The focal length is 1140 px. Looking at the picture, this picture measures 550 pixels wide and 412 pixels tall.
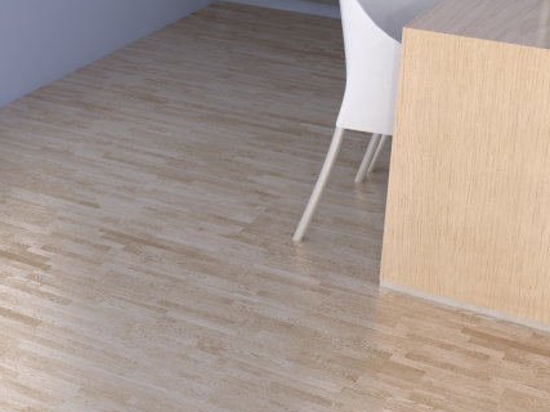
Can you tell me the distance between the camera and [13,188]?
3569 millimetres

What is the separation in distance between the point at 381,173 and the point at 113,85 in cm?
124

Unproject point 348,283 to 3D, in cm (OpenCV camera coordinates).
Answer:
(19, 21, 313)

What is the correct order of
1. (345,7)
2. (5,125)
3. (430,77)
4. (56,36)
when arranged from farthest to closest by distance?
(56,36) → (5,125) → (345,7) → (430,77)

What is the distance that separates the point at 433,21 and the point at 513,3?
0.29 meters

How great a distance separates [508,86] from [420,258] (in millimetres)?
525

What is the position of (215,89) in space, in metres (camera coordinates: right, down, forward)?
(-0.23, -0.46, 4.49)

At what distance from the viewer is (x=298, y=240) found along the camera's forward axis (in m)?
3.34

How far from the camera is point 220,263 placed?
126 inches

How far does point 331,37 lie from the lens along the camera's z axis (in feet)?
16.9

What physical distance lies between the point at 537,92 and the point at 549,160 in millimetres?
169

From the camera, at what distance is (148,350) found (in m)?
2.77

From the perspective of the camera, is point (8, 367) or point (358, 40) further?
point (358, 40)

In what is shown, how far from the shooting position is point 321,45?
5052 mm

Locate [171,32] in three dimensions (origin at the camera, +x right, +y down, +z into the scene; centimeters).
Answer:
(-47, -79, 515)

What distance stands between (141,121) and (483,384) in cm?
185

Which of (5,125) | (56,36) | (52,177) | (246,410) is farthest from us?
(56,36)

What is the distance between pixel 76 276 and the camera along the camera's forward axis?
3.08 meters

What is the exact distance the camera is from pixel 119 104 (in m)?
4.29

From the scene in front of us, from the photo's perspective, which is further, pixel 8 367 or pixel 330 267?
pixel 330 267

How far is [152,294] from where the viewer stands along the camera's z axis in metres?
3.02

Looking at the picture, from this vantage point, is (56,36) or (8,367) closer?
(8,367)

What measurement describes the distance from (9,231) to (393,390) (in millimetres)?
1259
